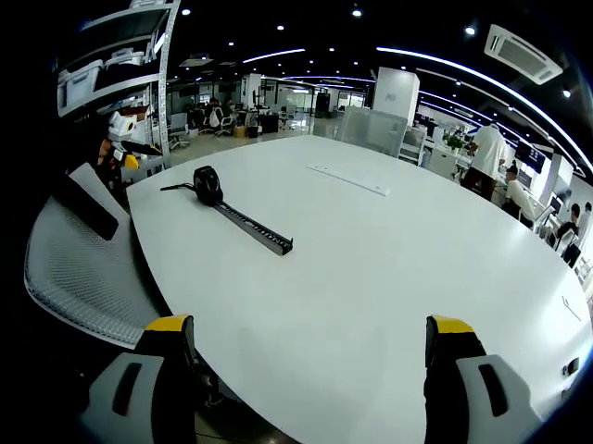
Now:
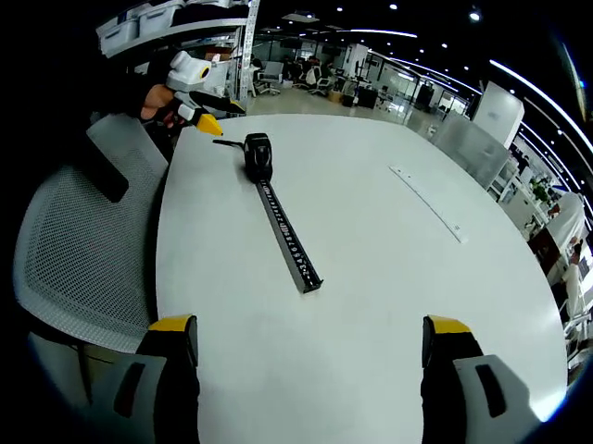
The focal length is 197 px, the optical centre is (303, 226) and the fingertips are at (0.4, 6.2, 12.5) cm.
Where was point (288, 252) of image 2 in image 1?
[259, 234]
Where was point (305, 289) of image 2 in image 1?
[283, 252]
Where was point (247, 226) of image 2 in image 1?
[220, 232]
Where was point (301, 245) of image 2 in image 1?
[267, 228]
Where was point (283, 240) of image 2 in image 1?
[252, 230]
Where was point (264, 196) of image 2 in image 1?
[223, 211]
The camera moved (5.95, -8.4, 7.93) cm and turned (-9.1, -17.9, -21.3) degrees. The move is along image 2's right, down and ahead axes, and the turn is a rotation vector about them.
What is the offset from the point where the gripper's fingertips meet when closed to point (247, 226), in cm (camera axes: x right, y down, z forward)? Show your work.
In image 1: (220, 232)
Lens distortion: too large to triangulate
Depth ≈ 30.4 cm
Right of the camera ≈ -8.9 cm
Down from the camera ≈ -0.1 cm
Offset = (right, down, depth) − fingertips = (-8.9, -0.1, 30.4) − (0.4, 6.2, 12.5) = (-9.3, -6.3, 17.9) cm
Would closing now pinch that exact spot? no
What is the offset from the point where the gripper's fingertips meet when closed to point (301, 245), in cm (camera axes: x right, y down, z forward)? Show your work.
In image 1: (267, 228)
Lens distortion: small
Without the rotation = (267, 228) rotated by (9.1, 17.9, 21.3) degrees = (335, 195)
Shift in y = 195 − 245 = -50 px
Pixels from centre = 195 − 226 = -31 px
Depth = (focal length × move down − pixels from centre × move ahead) / shift = (197 × (-8.4) − (-31) × 7.93) / (-50) = (-1654.8 − (-245.83)) / (-50) = -1408.97 / (-50) = 28.2 cm
Right of the camera = (x − centre x) × depth / focal length = (301 − 303) × 28.2 / 197 = -0.3 cm
Down from the camera = (y − centre y) × depth / focal length = (245 − 226) × 28.2 / 197 = 2.7 cm
Offset = (right, down, depth) − fingertips = (-0.3, 2.7, 28.2) − (0.4, 6.2, 12.5) = (-0.7, -3.5, 15.7) cm
Would closing now pinch that exact spot? no
